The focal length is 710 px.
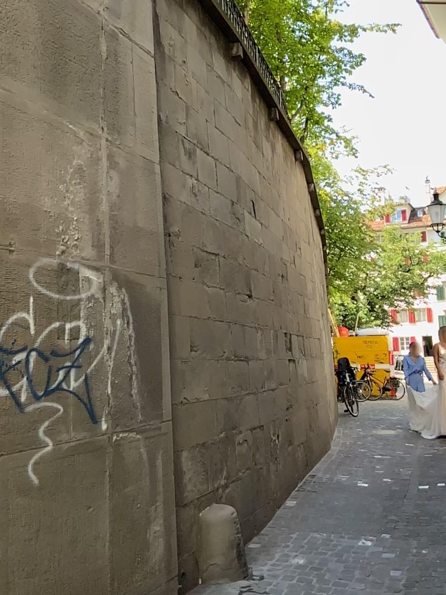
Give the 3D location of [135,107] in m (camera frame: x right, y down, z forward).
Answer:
(-0.54, -1.19, 4.33)

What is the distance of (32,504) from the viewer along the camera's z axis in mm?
3241

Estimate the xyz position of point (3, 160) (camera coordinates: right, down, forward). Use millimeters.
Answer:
(-999, -627, 3194)

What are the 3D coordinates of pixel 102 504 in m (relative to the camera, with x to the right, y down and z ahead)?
(-0.62, 1.06, 3.75)

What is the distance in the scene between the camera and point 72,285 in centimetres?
362

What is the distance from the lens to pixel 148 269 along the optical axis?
437 cm

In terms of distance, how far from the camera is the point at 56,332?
3465 mm

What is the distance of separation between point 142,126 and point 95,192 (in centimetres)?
74

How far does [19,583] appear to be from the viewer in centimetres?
313

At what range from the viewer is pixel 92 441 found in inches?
146

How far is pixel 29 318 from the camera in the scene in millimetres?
3289

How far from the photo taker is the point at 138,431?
4154 mm

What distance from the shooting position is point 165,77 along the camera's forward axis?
15.9ft
